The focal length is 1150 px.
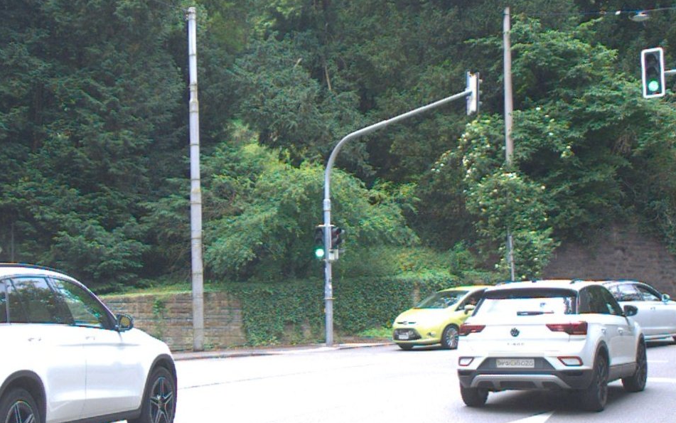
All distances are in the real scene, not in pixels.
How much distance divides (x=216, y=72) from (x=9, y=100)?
8344 millimetres

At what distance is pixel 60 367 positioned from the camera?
360 inches

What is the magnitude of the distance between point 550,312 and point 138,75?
2316cm

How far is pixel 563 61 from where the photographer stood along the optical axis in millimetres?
37824

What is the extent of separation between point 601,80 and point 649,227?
501cm

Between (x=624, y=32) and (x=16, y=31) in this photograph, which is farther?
(x=624, y=32)

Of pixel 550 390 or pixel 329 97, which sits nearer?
pixel 550 390

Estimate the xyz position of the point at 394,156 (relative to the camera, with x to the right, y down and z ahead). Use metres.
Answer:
(2.25, -2.09, 46.38)

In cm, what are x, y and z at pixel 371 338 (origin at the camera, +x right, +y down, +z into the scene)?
(97, 348, 3321)

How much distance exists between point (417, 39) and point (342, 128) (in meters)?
4.08

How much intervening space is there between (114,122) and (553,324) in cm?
2331

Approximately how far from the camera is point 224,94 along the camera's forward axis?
42.0 m

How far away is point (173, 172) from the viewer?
123ft

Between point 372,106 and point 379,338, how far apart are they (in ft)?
43.4

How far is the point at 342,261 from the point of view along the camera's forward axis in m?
38.8

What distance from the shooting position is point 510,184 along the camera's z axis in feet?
121

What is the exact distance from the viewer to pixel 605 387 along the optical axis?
46.9 ft

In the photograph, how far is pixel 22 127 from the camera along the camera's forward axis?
34.3m

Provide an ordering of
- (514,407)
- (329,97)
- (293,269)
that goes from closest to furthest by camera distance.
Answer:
(514,407) < (293,269) < (329,97)

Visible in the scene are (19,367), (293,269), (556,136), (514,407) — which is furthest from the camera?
(556,136)

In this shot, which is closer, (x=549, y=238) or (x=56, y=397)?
(x=56, y=397)

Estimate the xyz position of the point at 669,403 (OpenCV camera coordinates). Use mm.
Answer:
(4257, 2355, 15024)

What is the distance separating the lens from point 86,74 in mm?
34490
